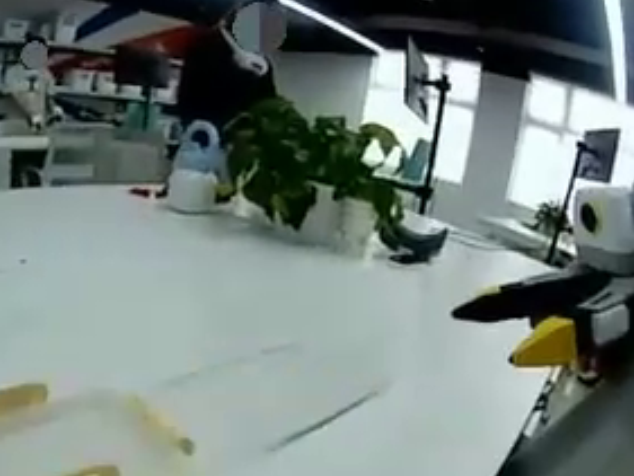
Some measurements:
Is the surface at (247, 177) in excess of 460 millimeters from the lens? yes
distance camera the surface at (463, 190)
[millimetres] 5858 millimeters
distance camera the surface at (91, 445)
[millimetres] 260 millimeters
